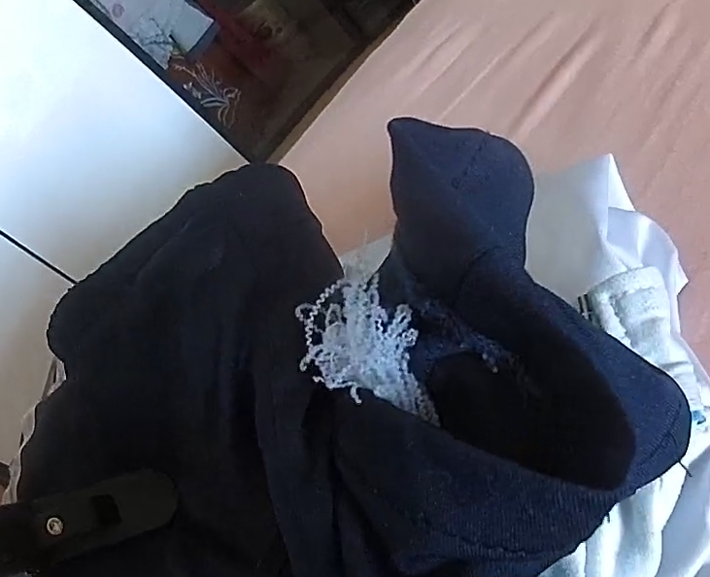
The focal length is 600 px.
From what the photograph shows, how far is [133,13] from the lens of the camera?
38.13 inches

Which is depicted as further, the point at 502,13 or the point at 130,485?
the point at 502,13

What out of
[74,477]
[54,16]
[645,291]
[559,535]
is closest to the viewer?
[559,535]

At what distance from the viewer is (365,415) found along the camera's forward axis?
0.095 meters

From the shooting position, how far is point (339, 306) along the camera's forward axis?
10.6 centimetres

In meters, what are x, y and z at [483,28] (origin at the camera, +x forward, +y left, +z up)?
(0.364, -0.080, 0.174)

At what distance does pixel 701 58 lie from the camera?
249mm

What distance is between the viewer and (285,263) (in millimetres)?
133

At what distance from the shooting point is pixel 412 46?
0.397m

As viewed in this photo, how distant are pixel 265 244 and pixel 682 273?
0.144m

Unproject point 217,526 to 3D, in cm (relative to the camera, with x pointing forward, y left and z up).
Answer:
(13.8, 3.5, -5.8)

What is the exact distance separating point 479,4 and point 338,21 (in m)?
0.977

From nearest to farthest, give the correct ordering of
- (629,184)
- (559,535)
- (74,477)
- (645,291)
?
1. (559,535)
2. (645,291)
3. (74,477)
4. (629,184)

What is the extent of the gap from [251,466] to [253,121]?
116.6 cm

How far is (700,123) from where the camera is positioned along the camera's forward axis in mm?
229

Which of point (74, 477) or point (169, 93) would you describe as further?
point (169, 93)

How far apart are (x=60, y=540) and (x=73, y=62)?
100.5 cm

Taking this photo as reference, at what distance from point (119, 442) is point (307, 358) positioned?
0.080 metres

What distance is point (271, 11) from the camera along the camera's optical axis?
3.865 feet

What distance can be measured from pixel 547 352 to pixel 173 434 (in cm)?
9.9

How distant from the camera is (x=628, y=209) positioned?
7.43 inches

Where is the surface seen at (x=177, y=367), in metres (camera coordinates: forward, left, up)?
(0.141, 0.043, -0.018)

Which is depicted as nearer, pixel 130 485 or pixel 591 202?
pixel 130 485
